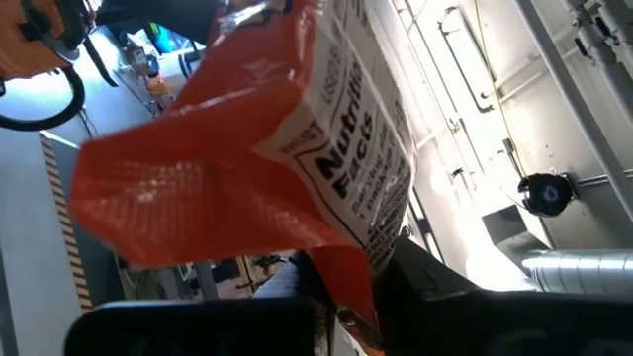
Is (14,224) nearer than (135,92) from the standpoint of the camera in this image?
Yes

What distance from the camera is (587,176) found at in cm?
197.1

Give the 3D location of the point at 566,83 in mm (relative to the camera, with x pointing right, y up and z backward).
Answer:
(1364, 534, -1780)

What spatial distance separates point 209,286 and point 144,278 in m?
0.540

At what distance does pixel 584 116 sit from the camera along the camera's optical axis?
1741mm

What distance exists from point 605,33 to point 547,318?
6.820 ft

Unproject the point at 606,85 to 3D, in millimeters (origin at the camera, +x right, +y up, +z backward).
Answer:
(1408, 463, -1576)

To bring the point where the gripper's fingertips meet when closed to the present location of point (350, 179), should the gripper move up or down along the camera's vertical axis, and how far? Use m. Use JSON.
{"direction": "up", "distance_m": 0.018}

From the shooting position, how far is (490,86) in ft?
8.376

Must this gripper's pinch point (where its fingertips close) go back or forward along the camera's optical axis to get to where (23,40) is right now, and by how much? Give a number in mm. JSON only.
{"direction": "forward", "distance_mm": 1461}

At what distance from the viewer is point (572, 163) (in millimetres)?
2049

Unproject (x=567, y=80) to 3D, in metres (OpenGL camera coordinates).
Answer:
(1.372, 0.552, -1.784)

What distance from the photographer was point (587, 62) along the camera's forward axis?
66.15 inches

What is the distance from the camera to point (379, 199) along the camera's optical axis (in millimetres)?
71

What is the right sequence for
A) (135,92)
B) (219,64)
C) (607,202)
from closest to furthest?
(219,64), (607,202), (135,92)

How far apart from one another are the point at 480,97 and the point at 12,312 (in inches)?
127.36

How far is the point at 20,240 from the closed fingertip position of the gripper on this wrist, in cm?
212.2

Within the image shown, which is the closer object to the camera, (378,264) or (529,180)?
(378,264)

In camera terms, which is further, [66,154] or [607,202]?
[66,154]

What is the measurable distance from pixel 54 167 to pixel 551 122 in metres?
3.245

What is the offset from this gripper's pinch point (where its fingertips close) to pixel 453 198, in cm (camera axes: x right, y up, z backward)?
(132.3, -18.1, -316.3)

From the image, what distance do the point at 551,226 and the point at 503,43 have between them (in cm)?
137.5

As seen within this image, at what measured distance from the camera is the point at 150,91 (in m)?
4.896

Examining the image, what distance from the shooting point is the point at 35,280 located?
5.178ft

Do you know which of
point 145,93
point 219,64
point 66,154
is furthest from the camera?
point 145,93

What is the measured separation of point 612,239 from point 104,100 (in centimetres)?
419.1

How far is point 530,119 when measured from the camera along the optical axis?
7.514ft
